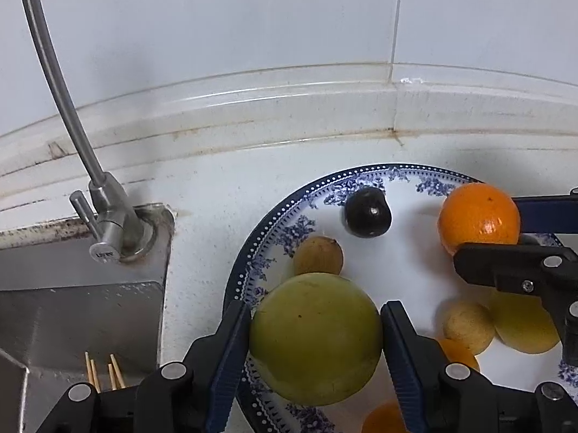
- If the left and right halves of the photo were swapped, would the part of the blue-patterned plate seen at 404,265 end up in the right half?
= no
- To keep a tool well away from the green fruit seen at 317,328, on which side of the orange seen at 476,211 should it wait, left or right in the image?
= right
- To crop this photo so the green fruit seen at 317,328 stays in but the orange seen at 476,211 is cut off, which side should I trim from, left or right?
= right
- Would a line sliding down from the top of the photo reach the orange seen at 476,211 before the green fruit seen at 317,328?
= yes
